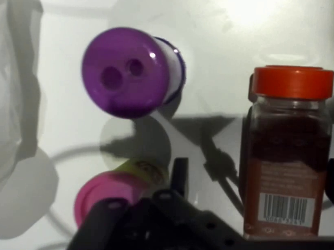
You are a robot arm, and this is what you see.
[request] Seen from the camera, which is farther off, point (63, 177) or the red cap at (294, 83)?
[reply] That would be point (63, 177).
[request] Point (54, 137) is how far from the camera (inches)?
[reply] Maybe 9.1 in.
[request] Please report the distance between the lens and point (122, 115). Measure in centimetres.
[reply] It's roughly 15.6 cm from the lens.
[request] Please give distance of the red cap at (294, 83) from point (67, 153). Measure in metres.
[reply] Looks like 0.170 m.
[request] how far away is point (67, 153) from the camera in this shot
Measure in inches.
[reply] Approximately 9.2 in.
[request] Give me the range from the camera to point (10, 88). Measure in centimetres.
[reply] Approximately 19.8 cm.
